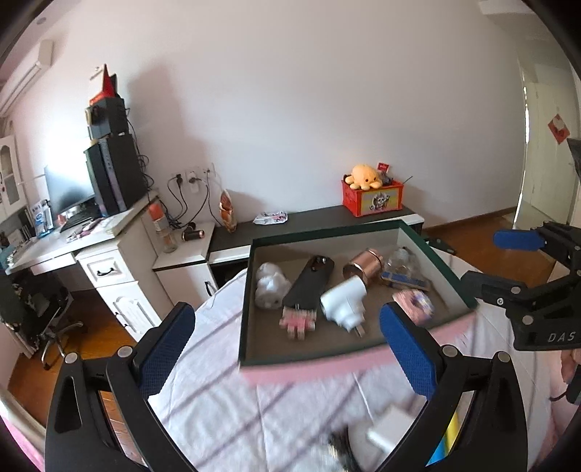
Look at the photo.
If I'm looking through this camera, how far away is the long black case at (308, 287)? The camera is 29cm from the long black case at (308, 287).
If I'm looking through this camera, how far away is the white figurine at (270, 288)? The camera is 28cm from the white figurine at (270, 288).
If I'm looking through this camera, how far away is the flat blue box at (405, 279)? The camera is 30cm from the flat blue box at (405, 279).
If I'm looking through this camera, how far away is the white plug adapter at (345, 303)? The camera is 25cm from the white plug adapter at (345, 303).
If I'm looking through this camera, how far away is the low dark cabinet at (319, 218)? The camera is 125cm from the low dark cabinet at (319, 218).
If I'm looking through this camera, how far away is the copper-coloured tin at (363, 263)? The camera is 30cm from the copper-coloured tin at (363, 263).
